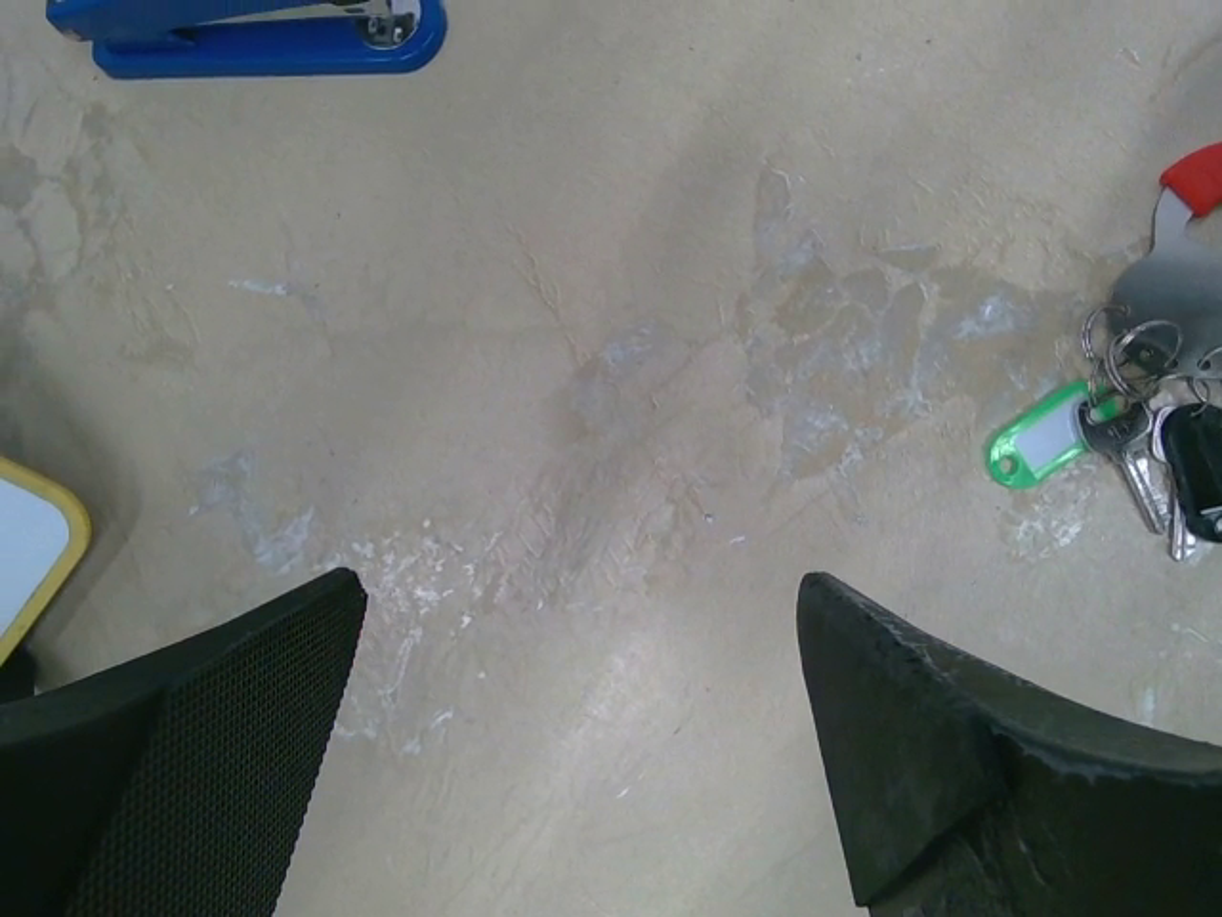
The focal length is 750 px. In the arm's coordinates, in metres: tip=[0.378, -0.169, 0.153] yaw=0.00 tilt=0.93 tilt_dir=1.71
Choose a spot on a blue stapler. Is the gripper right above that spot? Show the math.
Blue stapler: at (146, 39)
Going straight down, the gripper lands at: (654, 561)
Offset right in the image ≈ -0.204 m
Offset up in the image ≈ 0.208 m
Image right, in the arm's axes = (cos(yaw), sin(yaw)) = (cos(0.00), sin(0.00)) = (1.000, 0.000)
Image up, in the arm's axes = (-sin(yaw), cos(yaw)) = (0.000, 1.000)
Move = offset right × image right + offset up × image up = -0.204 × (1.000, 0.000) + 0.208 × (0.000, 1.000) = (-0.204, 0.208) m
Goal = tip + move = (0.378, -0.169) + (-0.204, 0.208) = (0.174, 0.039) m
Length of the move = √((-0.204)² + 0.208²) = 0.291 m
Lined up (within 0.02 m)? 0.291 ≥ 0.02, so no
